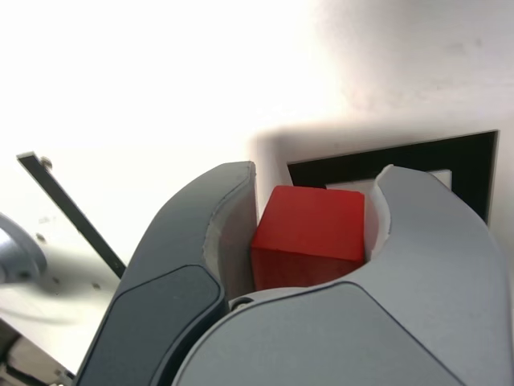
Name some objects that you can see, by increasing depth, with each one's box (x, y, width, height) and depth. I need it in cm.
- black strip: [288, 131, 210, 91], 14.8 cm
- black strip: [18, 153, 107, 125], 22.3 cm
- gray metal cylinder: [0, 214, 47, 70], 28.5 cm

